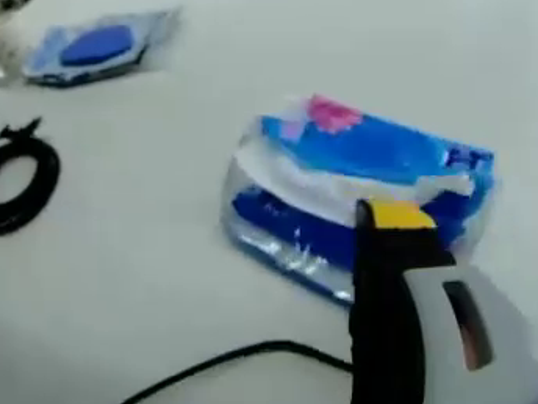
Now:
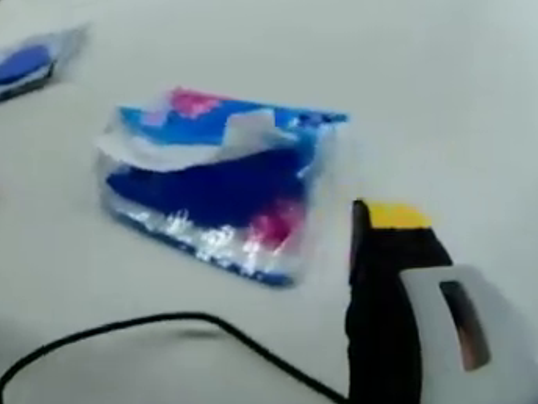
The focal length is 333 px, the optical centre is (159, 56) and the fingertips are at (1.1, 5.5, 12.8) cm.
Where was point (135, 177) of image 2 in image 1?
[267, 202]
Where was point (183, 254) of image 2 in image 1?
[319, 296]
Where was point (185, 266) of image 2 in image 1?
[318, 309]
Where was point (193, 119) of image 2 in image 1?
[332, 135]
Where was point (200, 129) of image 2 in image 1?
[348, 151]
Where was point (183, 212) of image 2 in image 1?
[325, 250]
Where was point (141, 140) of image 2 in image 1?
[286, 159]
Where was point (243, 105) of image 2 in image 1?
[385, 126]
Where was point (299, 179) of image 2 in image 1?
[464, 227]
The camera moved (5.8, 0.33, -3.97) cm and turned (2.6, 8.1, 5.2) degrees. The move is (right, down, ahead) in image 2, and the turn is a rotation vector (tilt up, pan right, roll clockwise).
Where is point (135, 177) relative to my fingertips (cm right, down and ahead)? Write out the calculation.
Match in image 1: (267, 202)
Lens distortion: too large to triangulate
Depth by eye ≈ 19.6 cm
Right of the camera ≈ -1.5 cm
Down from the camera ≈ 7.5 cm
Offset = (right, down, depth) - fingertips = (-1.5, 7.5, 19.6) - (1.1, 5.5, 12.8) = (-2.6, 2.0, 6.8) cm
Between the fingers? no
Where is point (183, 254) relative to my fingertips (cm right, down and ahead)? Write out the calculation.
Match in image 1: (319, 296)
Lens distortion: too large to triangulate
Depth by eye ≈ 16.1 cm
Right of the camera ≈ 1.3 cm
Down from the camera ≈ 11.0 cm
Offset = (right, down, depth) - fingertips = (1.3, 11.0, 16.1) - (1.1, 5.5, 12.8) = (0.2, 5.5, 3.3) cm
Between the fingers? no
